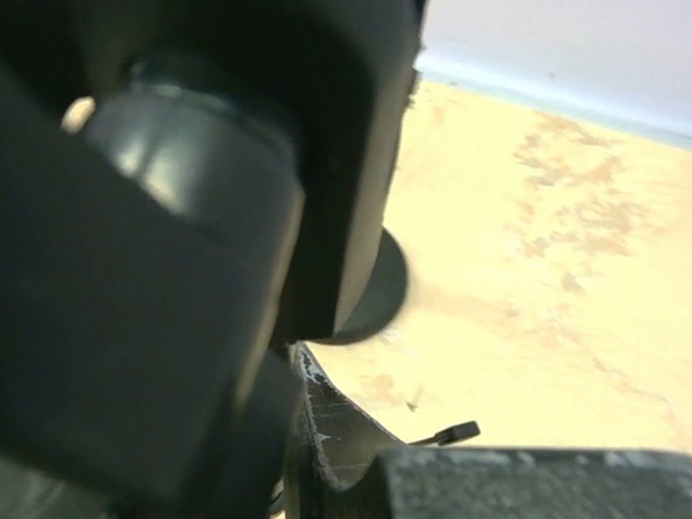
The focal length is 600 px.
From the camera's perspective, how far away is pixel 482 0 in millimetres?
524

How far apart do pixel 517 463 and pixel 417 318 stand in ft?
1.361

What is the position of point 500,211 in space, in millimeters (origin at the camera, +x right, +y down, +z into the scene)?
(121, -38, 497)

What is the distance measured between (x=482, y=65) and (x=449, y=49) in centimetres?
3.5

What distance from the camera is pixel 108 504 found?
3.0cm

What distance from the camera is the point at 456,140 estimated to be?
53.6cm

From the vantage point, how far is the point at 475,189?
508mm

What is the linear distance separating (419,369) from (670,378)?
0.539ft

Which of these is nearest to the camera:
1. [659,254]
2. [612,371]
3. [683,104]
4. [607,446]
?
[607,446]

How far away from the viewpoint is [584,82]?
21.89 inches

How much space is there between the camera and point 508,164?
0.522 m

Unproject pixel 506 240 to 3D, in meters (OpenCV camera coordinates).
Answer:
(0.122, -0.015, 0.482)

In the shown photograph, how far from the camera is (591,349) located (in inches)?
17.19

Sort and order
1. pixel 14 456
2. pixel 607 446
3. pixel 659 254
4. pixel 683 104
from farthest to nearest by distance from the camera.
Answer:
1. pixel 683 104
2. pixel 659 254
3. pixel 607 446
4. pixel 14 456

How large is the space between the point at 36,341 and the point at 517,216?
0.482 metres

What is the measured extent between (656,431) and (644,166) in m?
0.223

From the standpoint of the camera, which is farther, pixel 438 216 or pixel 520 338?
pixel 438 216

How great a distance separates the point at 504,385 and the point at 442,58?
1.054 feet

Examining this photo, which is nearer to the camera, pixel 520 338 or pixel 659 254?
pixel 520 338

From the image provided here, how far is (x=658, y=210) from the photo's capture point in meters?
0.499

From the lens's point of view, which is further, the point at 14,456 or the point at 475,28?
the point at 475,28

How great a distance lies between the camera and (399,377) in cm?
42.3

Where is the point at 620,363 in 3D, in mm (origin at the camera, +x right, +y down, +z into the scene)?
(184, 70, 432)
